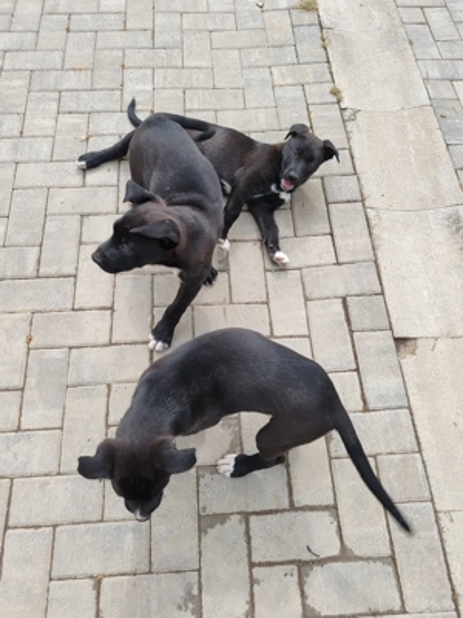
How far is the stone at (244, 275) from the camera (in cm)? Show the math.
Edges: (245, 242), (248, 302)
Actual size ≈ 16.8 cm
Size in the image = √((248 - 245)² + (302 - 242)²) = 60 px
Focal length ≈ 480 px
Depth = focal length × actual size / size in the image = 480 × 16.8 / 60 = 134.4 cm
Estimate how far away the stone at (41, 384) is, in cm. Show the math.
Edges: (48, 349), (41, 427)
Actual size ≈ 19.5 cm
Size in the image = √((48 - 41)² + (427 - 349)²) = 78 px
Depth = focal length × actual size / size in the image = 480 × 19.5 / 78 = 120.0 cm
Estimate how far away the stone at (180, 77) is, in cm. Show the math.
Edges: (154, 78), (212, 78)
Actual size ≈ 20.2 cm
Size in the image = 212 - 154 = 58 px
Depth = focal length × actual size / size in the image = 480 × 20.2 / 58 = 167.2 cm
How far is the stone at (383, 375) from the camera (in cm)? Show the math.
Edges: (371, 332), (388, 408)
Actual size ≈ 19.6 cm
Size in the image = √((388 - 371)² + (408 - 332)²) = 78 px
Depth = focal length × actual size / size in the image = 480 × 19.6 / 78 = 120.6 cm
